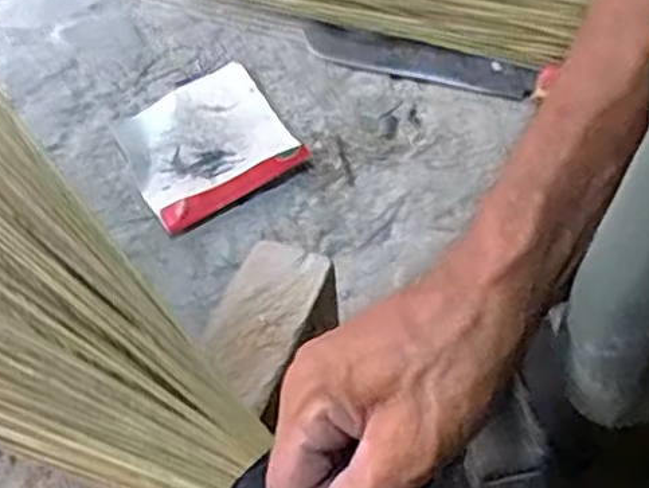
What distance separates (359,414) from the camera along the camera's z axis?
0.333 m

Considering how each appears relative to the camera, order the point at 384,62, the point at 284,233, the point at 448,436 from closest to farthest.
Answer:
the point at 448,436
the point at 284,233
the point at 384,62

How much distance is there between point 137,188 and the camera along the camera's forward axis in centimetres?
64.0

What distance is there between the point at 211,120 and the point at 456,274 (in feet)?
1.274

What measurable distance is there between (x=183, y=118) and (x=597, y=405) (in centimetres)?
44.0

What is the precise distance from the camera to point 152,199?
631mm

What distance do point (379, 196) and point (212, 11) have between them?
0.262 metres

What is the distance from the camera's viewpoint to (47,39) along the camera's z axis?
0.726 m

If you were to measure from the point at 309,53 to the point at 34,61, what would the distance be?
0.819ft

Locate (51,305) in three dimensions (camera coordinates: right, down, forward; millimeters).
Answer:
(-136, 31, 398)

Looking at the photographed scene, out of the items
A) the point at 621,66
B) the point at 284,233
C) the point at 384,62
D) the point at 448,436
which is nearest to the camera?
the point at 448,436

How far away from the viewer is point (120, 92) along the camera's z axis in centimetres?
70.3

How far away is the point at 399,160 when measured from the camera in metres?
0.656

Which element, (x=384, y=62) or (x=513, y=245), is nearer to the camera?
(x=513, y=245)

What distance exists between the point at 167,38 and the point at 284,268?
1.099ft

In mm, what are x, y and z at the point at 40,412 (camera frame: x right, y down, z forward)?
(-133, 78, 376)

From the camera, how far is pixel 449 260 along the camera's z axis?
1.146 ft

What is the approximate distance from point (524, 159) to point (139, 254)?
1.133 ft

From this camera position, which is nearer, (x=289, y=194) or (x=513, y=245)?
(x=513, y=245)

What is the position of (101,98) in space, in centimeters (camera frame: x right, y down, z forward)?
(-19.6, -12.7, 69.8)

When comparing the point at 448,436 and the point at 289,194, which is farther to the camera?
the point at 289,194

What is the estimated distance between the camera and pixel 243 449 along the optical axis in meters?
0.375

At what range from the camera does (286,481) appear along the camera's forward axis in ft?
1.109
